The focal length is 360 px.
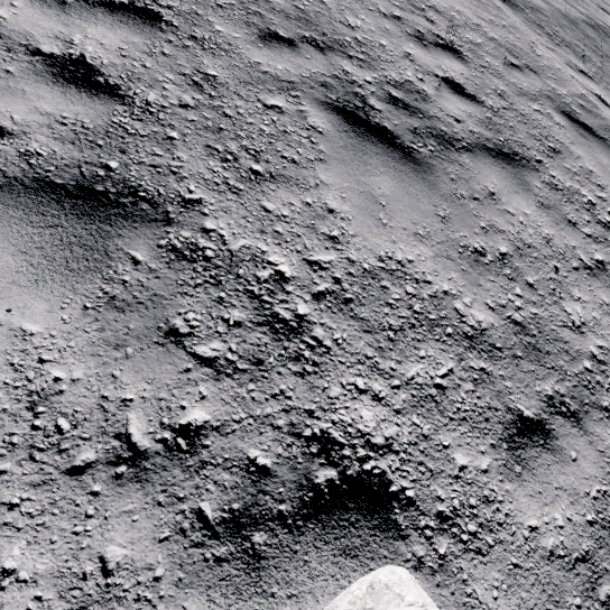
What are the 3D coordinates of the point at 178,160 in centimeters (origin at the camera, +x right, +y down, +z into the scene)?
(-87, -100, 248)

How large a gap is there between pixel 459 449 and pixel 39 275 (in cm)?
250

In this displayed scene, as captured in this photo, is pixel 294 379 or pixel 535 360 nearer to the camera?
pixel 294 379

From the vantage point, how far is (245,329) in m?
2.07

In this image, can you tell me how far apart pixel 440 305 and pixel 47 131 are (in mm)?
2858

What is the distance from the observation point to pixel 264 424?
1.86 m

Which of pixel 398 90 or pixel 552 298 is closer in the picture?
pixel 552 298

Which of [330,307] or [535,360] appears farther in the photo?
[535,360]

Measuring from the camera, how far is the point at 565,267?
3344 mm

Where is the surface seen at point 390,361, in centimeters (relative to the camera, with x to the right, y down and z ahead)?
(54, 36, 227)

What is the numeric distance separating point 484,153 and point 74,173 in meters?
3.85

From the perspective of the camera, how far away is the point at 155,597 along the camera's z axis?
142 cm

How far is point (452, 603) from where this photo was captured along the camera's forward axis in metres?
1.72

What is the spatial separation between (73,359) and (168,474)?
0.71 m

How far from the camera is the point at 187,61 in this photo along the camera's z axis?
301cm

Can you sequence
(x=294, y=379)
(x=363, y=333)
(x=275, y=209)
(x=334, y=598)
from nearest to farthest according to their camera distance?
(x=334, y=598) < (x=294, y=379) < (x=363, y=333) < (x=275, y=209)

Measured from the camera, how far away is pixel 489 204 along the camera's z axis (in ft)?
11.2

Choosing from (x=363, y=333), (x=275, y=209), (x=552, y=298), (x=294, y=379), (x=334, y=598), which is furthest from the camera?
(x=552, y=298)

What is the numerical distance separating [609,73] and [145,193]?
10.7m

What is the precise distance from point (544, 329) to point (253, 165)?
2.61 m

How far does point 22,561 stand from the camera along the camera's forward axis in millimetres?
1363

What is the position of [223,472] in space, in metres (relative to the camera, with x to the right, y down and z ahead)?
(-0.38, 0.79, 1.70)

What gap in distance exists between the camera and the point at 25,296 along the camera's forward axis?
178 cm
